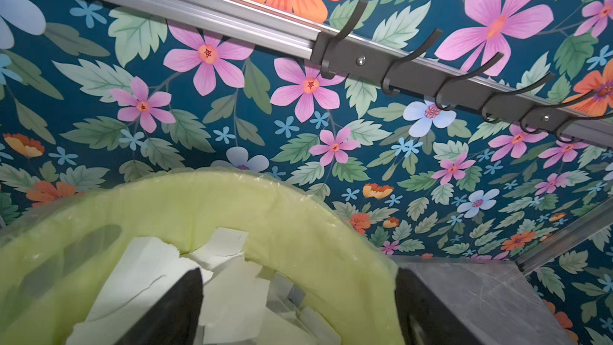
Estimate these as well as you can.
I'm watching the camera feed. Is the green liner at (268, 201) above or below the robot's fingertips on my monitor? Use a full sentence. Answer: The green liner at (268, 201) appears above the robot's fingertips in the camera image.
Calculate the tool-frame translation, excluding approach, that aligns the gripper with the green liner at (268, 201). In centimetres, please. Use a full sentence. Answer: In the gripper frame, pointing the fingers straight at the green liner at (268, 201) calls for a shift of 3.2 centimeters to the left and 6.0 centimeters down.
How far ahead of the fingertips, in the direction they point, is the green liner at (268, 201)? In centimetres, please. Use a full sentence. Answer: Measured along the approach axis, the fingertips are short of the green liner at (268, 201) by 11.6 centimeters.
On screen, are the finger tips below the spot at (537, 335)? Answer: No.
